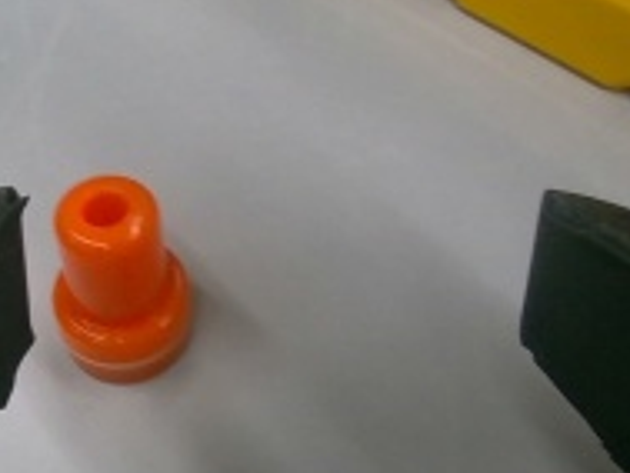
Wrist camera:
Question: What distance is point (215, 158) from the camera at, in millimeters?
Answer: 174 mm

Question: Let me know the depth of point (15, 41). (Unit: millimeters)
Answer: 196 mm

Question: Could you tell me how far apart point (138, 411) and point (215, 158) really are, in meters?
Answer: 0.066 m

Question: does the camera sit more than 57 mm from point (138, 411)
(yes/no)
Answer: Yes

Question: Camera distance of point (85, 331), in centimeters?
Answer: 12.7 cm

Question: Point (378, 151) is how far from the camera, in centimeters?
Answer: 18.0 cm

